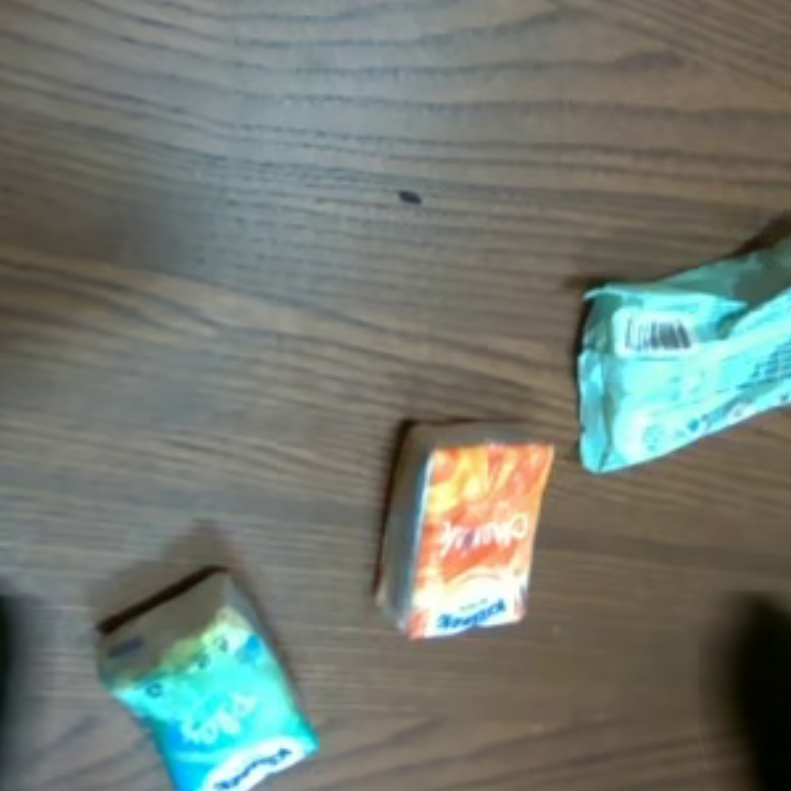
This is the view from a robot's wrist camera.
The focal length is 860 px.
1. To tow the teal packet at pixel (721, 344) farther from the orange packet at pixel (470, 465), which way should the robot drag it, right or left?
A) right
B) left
A)
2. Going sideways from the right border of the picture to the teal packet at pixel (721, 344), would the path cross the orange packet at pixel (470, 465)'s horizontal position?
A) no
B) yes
A)
